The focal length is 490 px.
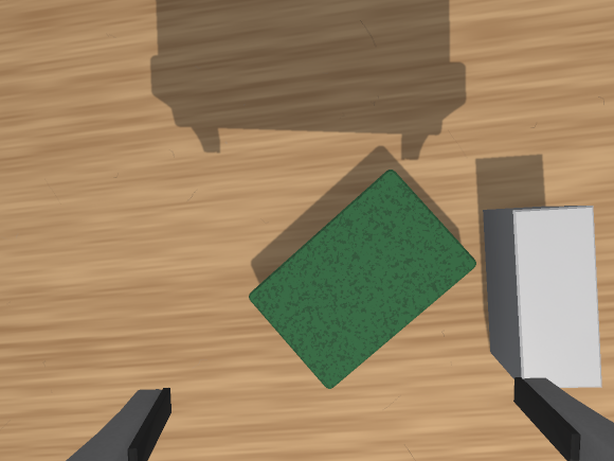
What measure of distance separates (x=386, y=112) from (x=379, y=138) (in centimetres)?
1.3

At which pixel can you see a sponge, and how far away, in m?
[361,279], 0.226 m

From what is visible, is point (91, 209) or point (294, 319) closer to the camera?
point (294, 319)

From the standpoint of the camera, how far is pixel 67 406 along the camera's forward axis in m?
0.278

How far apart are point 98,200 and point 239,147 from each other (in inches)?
3.29

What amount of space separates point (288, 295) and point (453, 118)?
4.75 inches

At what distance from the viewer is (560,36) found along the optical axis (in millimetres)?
239

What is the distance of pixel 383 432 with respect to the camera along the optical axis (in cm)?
25.8

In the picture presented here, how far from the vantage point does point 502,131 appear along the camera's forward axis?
0.244 metres

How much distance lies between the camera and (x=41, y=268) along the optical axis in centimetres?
27.6

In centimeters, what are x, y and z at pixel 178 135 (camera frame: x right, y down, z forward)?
(-6.9, -5.1, 26.3)

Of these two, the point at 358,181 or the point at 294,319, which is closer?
the point at 294,319

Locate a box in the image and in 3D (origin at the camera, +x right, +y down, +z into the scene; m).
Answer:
(543, 293), at (0.094, 0.025, 0.196)

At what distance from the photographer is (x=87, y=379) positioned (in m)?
0.276

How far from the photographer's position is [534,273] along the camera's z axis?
0.196m

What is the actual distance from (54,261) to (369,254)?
0.578ft

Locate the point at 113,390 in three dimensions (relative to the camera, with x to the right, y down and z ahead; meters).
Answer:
(-0.106, 0.088, 0.274)

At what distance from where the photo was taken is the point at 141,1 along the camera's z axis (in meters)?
0.263
